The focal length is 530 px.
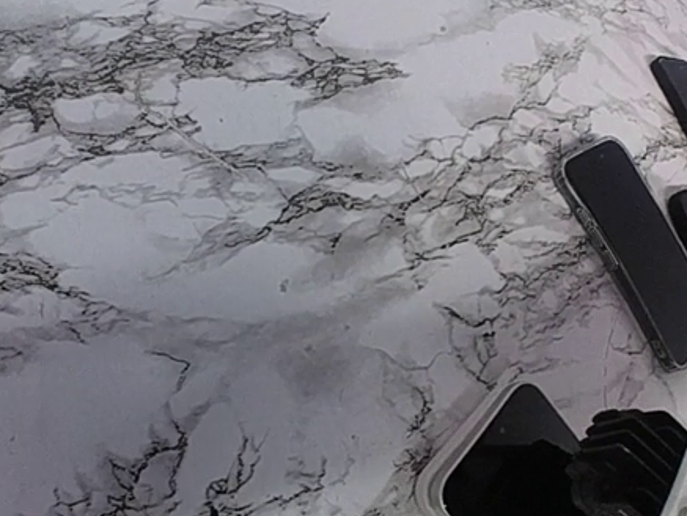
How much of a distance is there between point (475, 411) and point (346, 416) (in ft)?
0.201

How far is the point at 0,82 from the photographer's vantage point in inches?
7.99

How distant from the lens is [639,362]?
272 mm

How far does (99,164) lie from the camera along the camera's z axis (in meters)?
0.208

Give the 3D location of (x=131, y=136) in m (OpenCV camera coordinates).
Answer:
(-0.094, -0.053, 0.217)

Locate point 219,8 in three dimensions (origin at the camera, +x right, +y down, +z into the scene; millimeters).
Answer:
(-68, -131, 257)

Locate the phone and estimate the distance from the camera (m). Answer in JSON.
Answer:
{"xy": [513, 488], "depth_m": 0.204}

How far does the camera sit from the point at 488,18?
0.332m

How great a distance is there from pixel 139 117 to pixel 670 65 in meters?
0.437

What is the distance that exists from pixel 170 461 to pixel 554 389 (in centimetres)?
18.2

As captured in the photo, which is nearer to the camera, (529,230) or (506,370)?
(506,370)

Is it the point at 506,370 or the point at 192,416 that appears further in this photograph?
the point at 506,370

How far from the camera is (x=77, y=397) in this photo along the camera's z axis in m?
0.175

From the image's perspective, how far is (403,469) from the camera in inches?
8.13

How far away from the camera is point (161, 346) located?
0.633 ft

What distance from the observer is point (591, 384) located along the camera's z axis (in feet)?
0.833

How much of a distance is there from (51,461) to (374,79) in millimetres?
236

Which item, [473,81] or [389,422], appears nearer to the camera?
[389,422]
